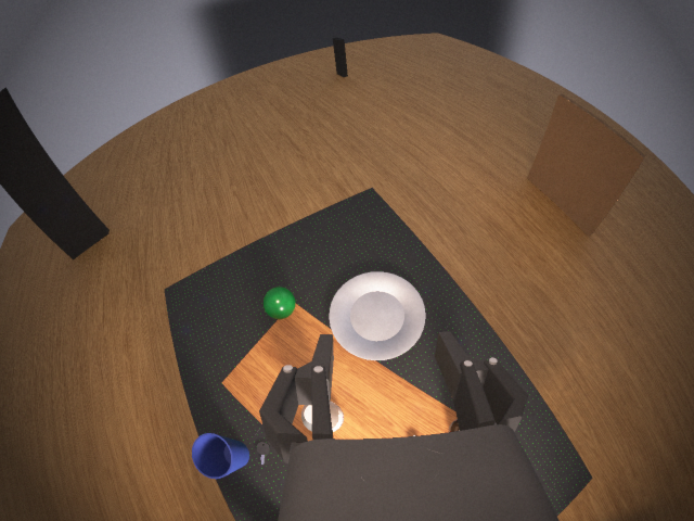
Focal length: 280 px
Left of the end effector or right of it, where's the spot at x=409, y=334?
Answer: Right
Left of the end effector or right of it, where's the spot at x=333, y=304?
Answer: Left
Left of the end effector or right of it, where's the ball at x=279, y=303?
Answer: Left
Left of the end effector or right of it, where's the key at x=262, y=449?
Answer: Left
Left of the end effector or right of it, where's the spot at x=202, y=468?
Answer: Left
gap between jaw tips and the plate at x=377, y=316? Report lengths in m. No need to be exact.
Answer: 0.40 m
